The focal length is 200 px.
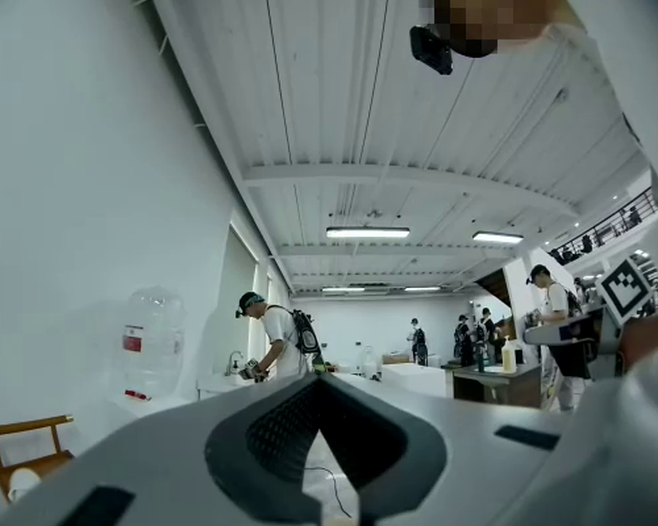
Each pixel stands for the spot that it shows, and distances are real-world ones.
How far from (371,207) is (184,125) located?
7.774 feet

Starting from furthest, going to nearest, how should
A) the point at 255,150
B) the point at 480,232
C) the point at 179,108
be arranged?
1. the point at 480,232
2. the point at 255,150
3. the point at 179,108

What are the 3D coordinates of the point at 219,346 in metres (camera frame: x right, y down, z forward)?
(-1.162, 0.893, 1.825)

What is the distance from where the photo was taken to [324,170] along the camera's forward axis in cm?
199.9

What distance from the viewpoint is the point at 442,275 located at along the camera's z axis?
4.679 m

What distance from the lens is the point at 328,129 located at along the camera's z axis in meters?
1.669

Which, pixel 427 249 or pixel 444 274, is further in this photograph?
pixel 444 274

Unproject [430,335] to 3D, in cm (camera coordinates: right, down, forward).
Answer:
(263.3, 184.1, 464.1)

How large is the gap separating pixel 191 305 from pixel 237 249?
1483 mm

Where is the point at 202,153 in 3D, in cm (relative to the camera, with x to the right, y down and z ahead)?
(-108.3, -97.6, 140.9)

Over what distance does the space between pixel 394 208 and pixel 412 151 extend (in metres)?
0.977

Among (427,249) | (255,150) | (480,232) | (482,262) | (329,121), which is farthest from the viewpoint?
(482,262)

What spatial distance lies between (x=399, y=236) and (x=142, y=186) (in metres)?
2.821

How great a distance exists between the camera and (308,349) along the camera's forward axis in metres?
1.558

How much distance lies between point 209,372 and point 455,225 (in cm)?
403.5

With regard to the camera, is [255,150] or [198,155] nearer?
[198,155]

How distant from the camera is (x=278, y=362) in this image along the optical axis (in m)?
1.543

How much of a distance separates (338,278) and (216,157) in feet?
12.061

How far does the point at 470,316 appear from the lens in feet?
15.698

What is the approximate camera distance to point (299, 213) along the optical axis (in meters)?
2.882

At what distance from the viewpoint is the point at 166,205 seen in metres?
1.024

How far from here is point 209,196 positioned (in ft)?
5.213

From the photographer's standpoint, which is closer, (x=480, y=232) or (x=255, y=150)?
(x=255, y=150)
